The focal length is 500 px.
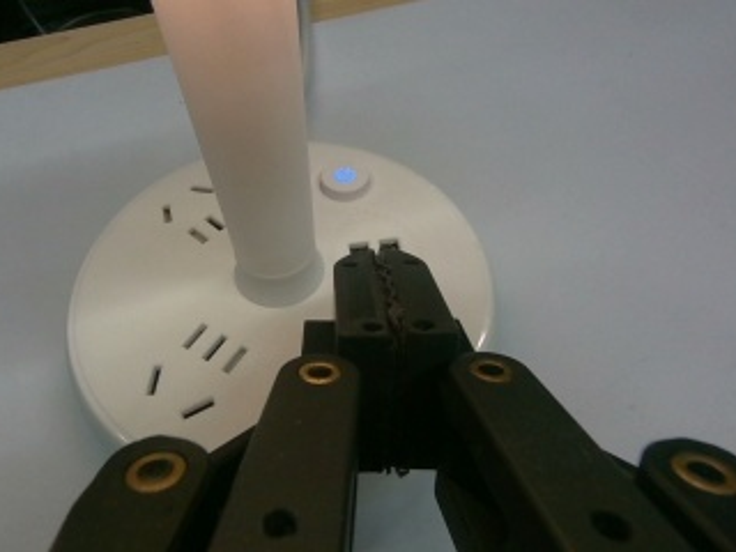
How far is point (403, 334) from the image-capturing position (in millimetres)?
80

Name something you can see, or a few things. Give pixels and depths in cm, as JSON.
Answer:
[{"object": "white stem", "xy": [242, 139], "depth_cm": 9.3}]

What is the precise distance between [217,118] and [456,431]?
0.067m

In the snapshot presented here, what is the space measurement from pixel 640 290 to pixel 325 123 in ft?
0.465

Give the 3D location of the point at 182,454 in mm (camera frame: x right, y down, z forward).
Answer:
(-22, 21, 58)

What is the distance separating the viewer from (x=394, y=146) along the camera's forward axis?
0.706 ft

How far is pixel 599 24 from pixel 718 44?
0.190 feet

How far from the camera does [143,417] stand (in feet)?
0.361

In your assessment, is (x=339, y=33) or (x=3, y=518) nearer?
(x=3, y=518)

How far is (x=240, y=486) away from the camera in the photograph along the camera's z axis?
0.052 metres

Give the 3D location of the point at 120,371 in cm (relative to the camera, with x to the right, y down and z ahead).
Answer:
(-6.0, 2.3, 11.6)

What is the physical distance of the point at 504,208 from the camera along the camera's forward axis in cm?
19.5

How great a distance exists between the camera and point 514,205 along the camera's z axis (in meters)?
0.196

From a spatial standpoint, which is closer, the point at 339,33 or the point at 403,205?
the point at 403,205

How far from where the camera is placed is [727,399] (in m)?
0.152

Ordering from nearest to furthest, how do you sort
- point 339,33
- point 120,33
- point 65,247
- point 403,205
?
point 403,205 → point 65,247 → point 339,33 → point 120,33

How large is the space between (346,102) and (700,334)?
0.167 metres

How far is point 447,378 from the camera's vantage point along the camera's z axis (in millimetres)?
76
